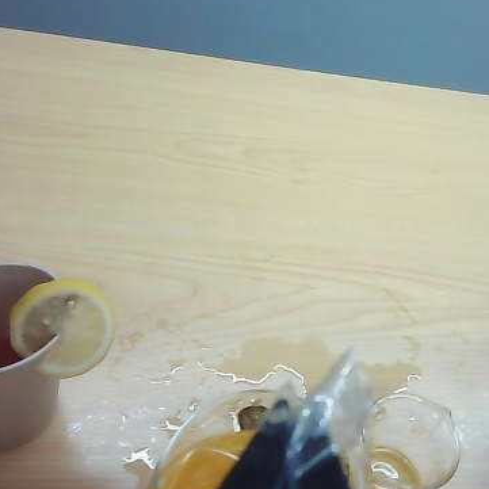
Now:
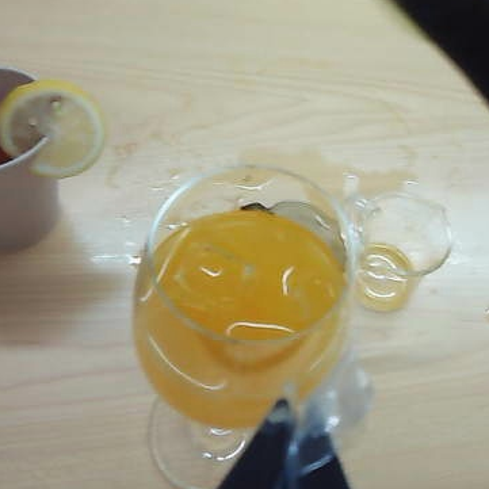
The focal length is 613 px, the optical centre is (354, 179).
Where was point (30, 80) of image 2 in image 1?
[49, 278]
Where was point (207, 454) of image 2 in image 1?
out of view
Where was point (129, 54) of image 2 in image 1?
[143, 242]
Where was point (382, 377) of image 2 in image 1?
out of view
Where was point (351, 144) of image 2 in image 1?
[355, 334]
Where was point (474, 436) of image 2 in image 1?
out of view
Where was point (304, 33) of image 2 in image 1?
[311, 221]
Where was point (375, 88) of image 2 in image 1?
[379, 276]
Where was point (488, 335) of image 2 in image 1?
out of view
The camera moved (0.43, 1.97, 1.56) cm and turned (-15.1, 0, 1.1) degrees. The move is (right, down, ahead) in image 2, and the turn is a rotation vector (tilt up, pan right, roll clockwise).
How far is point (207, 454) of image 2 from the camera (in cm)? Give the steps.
Match in image 1: out of view, so can't triangulate
Depth by eye ≈ 33.6 cm
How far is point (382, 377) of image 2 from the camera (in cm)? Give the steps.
Match in image 1: out of view, so can't triangulate
Depth by eye ≈ 38.4 cm
